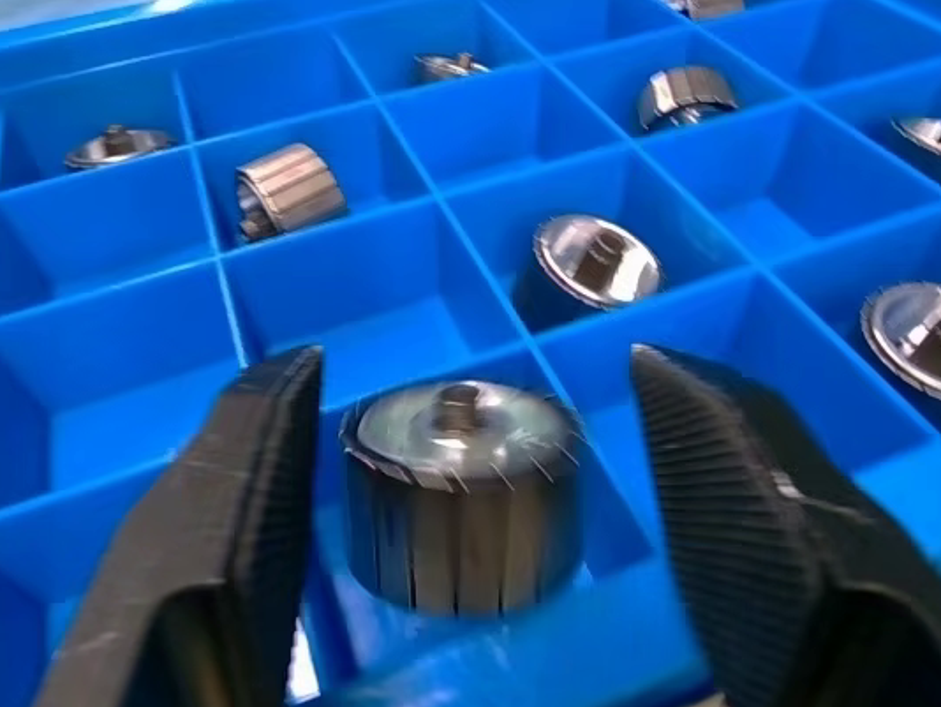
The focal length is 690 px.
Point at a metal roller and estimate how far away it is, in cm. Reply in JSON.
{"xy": [460, 468], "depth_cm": 9.2}
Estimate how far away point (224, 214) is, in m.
0.196
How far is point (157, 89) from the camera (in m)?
0.222
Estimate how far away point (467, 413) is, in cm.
10.4
